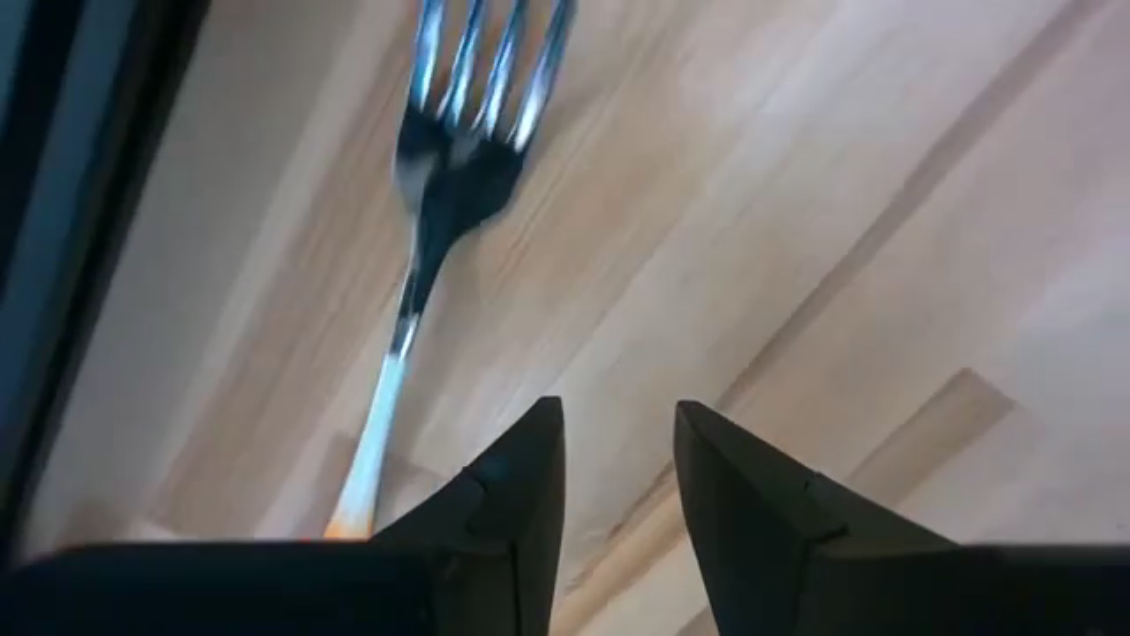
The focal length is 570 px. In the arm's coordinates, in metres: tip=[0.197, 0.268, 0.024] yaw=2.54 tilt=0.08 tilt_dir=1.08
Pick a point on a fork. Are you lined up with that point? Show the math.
Fork: pixel (461, 159)
Where the gripper would land: (610, 348)
Error right in the picture ≈ -0.031 m
Error up in the picture ≈ 0.045 m
Picture right, in the arm's axes = (cos(yaw), sin(yaw)) = (cos(2.54), sin(2.54)) = (-0.824, 0.566)
Picture up, in the arm's axes = (-sin(yaw), cos(yaw)) = (-0.566, -0.824)
Move = error right · picture right + error up · picture up = -0.031 · (-0.824, 0.566) + 0.045 · (-0.566, -0.824) = (0.000, -0.055) m
Target = tip + move = (0.197, 0.268) + (0.000, -0.055) = (0.197, 0.213) m
Distance to move = √(0.000² + (-0.055)²) = 0.055 m
Lined up (within 0.02 m)? 0.055 ≥ 0.02, so no
